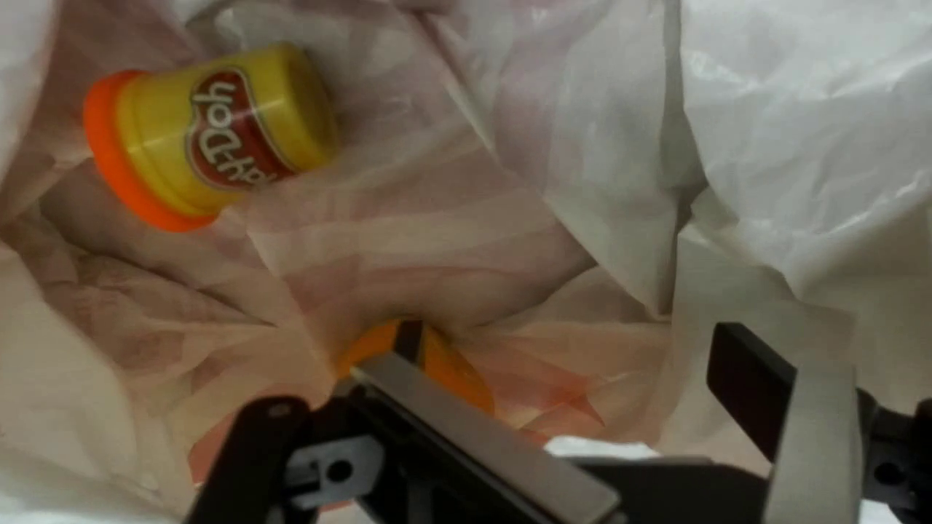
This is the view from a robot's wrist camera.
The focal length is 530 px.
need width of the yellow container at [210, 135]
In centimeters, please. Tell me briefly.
The yellow container at [210, 135] has a width of 4.3cm.
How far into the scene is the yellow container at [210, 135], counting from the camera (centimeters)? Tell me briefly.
Seen from the camera, the yellow container at [210, 135] lies at a depth of 15.0cm.
